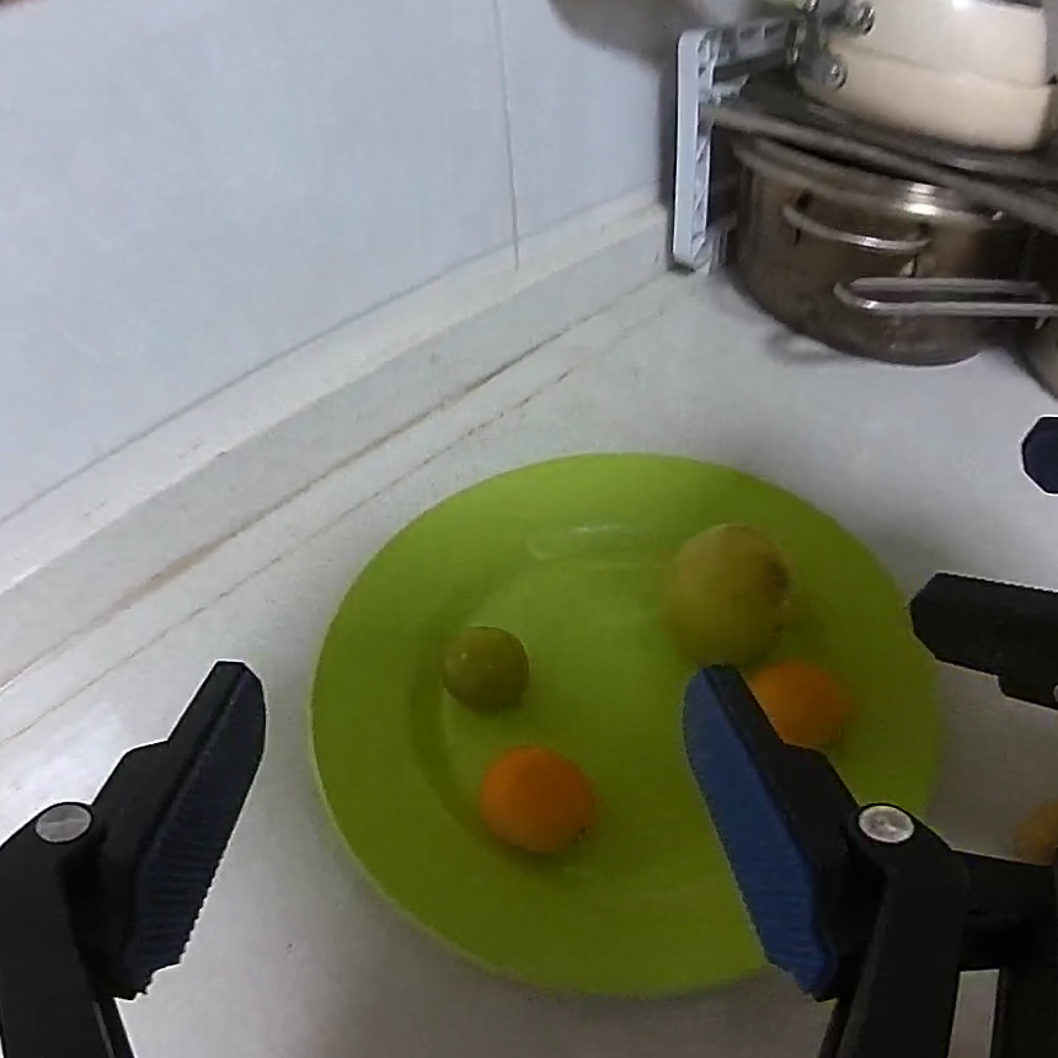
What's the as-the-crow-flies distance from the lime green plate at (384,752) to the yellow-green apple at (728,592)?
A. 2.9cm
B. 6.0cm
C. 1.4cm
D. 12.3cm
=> D
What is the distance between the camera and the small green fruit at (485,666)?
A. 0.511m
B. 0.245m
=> B
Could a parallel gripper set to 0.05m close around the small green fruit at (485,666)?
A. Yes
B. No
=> A
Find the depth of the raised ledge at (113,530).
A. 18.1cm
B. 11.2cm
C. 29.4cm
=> C
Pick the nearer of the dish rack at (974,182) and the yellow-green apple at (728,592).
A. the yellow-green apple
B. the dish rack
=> A
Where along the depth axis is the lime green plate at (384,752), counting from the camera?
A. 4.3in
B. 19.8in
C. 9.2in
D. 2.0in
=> C
